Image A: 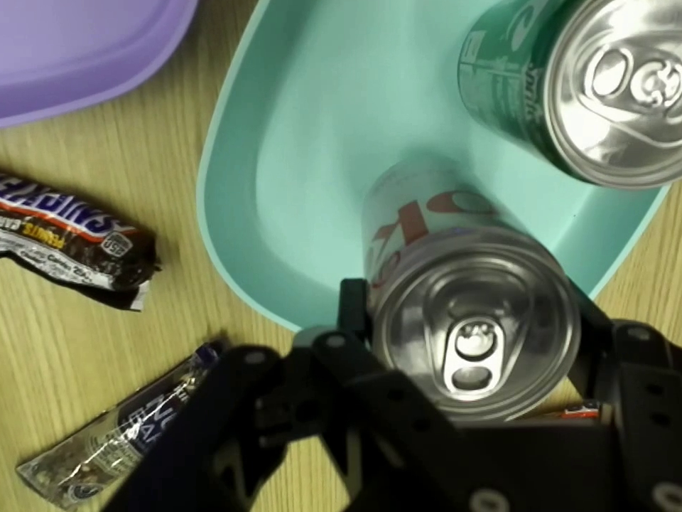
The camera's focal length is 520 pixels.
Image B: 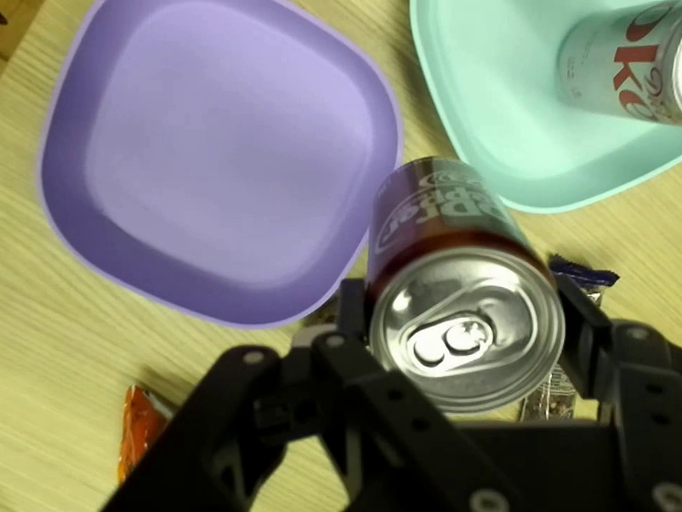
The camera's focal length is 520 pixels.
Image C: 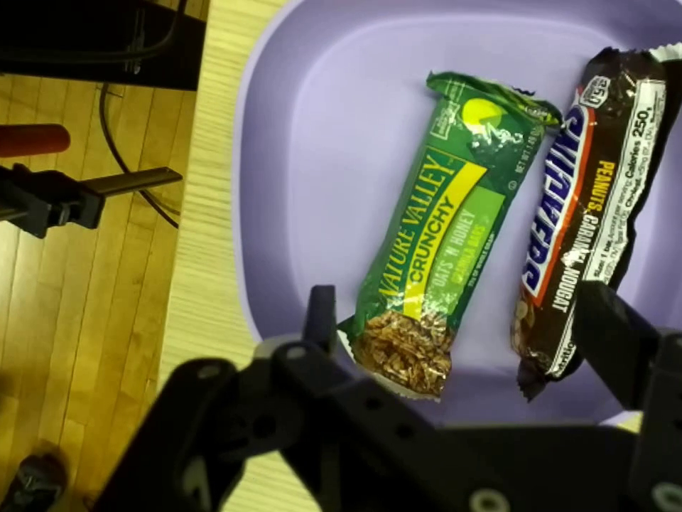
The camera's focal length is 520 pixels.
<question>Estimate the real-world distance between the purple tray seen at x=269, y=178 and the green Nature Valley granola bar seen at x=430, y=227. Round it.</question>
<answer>around 7 cm</answer>
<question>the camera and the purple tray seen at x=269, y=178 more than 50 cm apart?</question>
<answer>no</answer>
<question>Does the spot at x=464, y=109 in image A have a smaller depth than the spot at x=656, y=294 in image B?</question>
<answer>yes</answer>
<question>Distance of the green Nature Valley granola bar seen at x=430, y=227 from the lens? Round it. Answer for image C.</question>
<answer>around 20 cm</answer>
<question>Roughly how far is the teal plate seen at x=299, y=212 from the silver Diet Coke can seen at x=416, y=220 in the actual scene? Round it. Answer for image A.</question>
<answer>around 10 cm</answer>
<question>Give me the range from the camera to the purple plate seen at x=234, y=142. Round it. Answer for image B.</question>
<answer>around 31 cm</answer>
